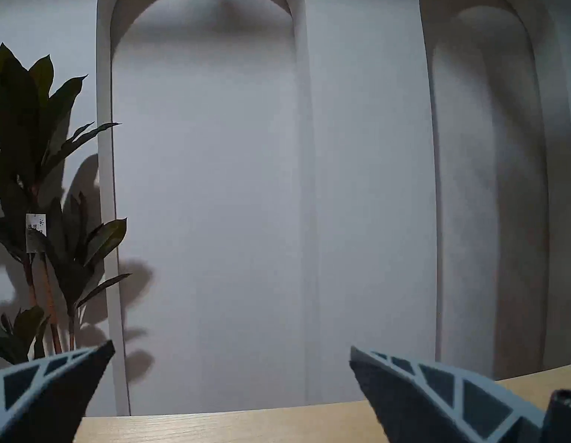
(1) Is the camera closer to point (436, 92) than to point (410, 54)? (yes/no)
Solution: no
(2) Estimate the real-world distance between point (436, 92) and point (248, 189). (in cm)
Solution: 100.5 cm
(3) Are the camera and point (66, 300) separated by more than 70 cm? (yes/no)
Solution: yes
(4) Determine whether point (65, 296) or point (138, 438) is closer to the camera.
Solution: point (138, 438)
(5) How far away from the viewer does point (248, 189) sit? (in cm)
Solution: 153.6 cm
